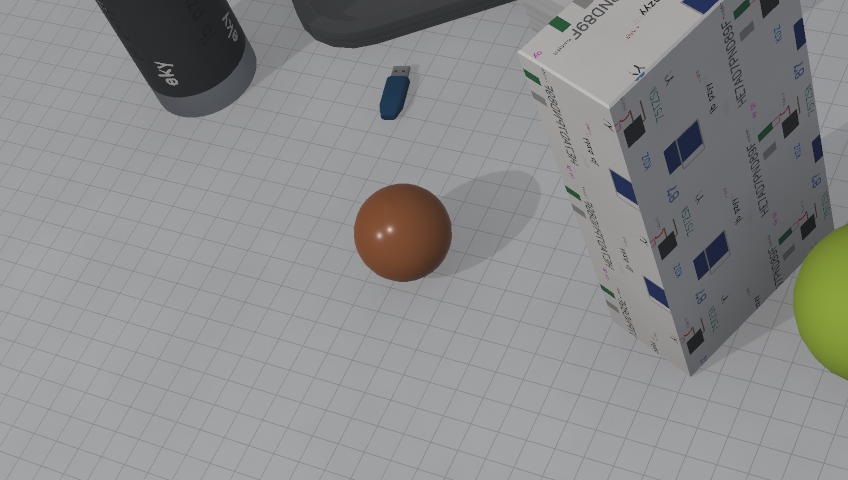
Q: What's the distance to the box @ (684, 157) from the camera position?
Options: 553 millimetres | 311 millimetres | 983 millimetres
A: 553 millimetres
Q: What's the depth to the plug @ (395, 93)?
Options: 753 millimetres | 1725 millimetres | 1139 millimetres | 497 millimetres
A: 753 millimetres
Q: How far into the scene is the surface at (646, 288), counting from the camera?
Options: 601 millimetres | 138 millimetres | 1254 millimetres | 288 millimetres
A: 601 millimetres
